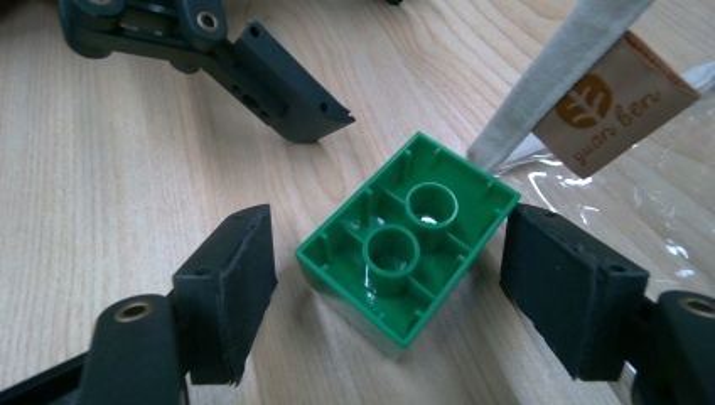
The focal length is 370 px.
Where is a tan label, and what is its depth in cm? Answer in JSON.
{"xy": [629, 95], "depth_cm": 7.3}
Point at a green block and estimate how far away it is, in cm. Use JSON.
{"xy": [390, 252], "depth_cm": 8.6}
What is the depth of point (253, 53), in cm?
9.3
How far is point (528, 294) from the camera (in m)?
0.08
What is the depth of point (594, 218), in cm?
11.3
